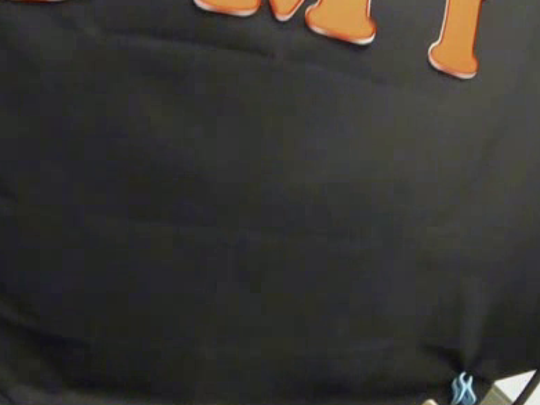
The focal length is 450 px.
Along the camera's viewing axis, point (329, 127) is 31 in out.
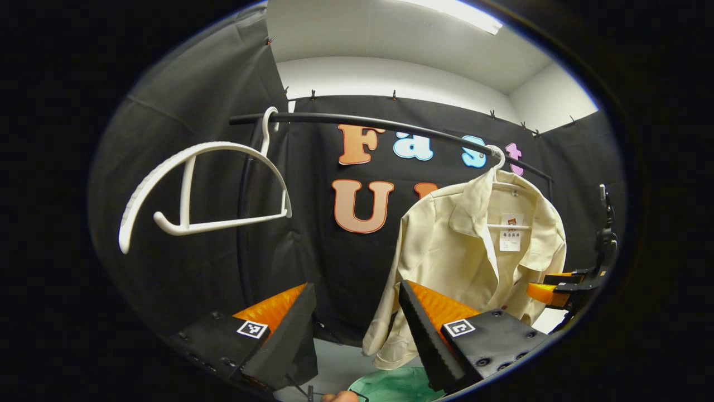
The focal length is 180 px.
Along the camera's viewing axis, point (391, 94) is 41 in out.
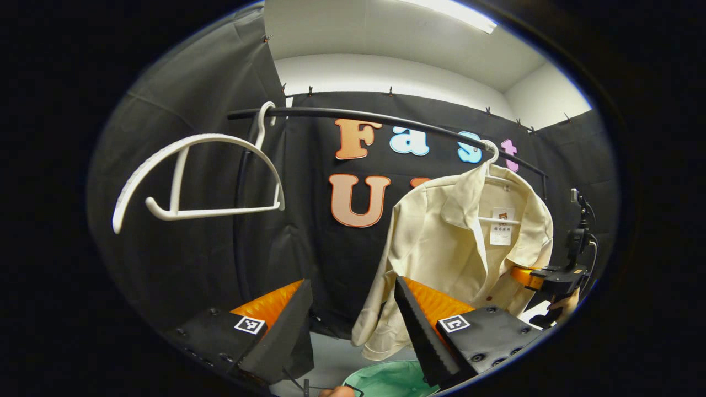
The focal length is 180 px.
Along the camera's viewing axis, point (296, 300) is 4 in out.
